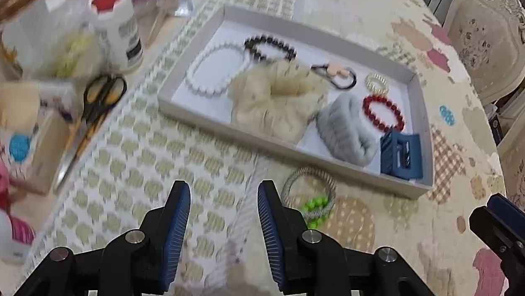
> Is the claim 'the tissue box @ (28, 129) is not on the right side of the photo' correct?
yes
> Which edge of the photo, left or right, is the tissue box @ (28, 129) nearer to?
left
